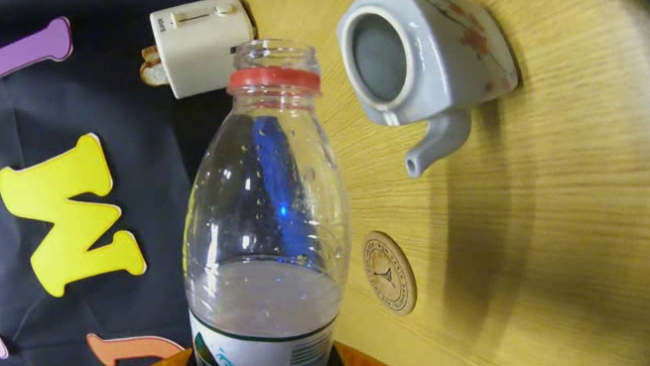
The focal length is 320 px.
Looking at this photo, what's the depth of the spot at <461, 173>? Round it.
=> 0.18 m.
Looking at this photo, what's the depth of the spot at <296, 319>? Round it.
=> 0.09 m.
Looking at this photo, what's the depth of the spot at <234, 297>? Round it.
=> 0.08 m.
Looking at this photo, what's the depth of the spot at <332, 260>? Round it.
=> 0.10 m.
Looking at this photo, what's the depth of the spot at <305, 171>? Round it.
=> 0.09 m.
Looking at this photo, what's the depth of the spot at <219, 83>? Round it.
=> 0.46 m.
